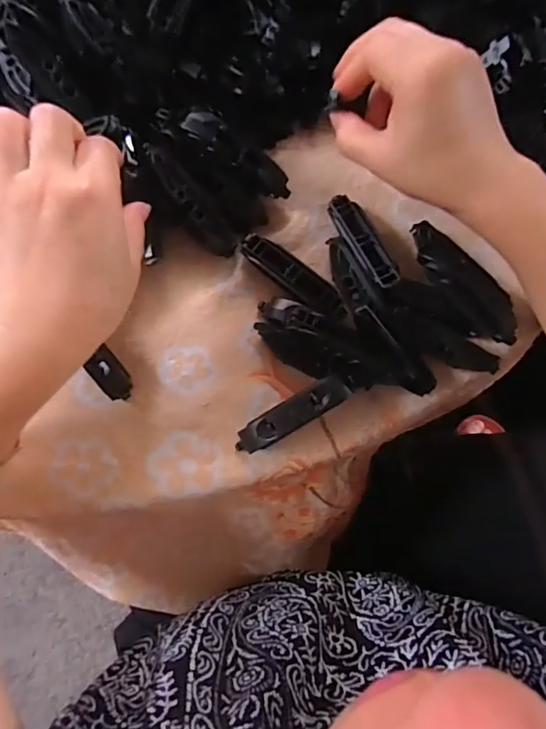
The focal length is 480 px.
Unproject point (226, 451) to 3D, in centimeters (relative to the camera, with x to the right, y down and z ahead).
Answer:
(-3.0, 5.6, 30.8)

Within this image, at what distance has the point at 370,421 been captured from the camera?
0.315 metres

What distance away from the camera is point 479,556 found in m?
0.672

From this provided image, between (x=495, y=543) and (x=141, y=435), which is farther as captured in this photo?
(x=495, y=543)

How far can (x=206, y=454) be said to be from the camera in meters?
0.306

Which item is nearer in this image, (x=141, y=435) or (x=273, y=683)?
(x=273, y=683)

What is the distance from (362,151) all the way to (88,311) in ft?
0.603

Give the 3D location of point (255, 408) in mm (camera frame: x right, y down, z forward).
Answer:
(-12, 29, 312)

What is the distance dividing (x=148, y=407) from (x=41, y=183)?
143 millimetres

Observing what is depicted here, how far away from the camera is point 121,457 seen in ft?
0.990

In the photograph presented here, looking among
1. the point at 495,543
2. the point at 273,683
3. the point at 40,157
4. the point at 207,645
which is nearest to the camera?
the point at 40,157

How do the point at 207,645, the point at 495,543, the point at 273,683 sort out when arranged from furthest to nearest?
1. the point at 495,543
2. the point at 207,645
3. the point at 273,683

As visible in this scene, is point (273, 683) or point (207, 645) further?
point (207, 645)

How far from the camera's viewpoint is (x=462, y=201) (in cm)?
27.1

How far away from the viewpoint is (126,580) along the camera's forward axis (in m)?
0.397

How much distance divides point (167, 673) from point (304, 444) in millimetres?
147

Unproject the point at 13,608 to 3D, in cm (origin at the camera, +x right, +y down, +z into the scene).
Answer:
(-50.7, 47.7, 93.4)

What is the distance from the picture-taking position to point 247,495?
1.147 feet

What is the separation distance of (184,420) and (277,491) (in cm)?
9.2

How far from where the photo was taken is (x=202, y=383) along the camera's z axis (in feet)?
1.030

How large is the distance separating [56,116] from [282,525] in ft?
0.994

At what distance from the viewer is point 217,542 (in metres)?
0.374

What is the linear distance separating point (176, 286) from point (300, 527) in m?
0.207
